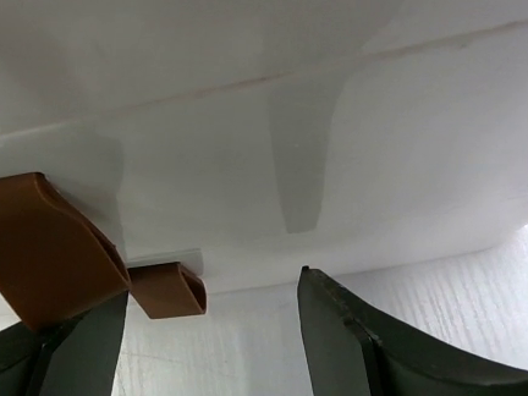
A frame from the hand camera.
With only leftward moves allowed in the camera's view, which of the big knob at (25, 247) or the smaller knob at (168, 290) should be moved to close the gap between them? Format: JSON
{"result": "the smaller knob"}
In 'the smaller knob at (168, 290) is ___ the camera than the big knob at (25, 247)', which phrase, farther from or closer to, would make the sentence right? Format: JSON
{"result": "farther from"}
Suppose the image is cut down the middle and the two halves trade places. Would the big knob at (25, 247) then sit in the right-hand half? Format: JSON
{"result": "yes"}
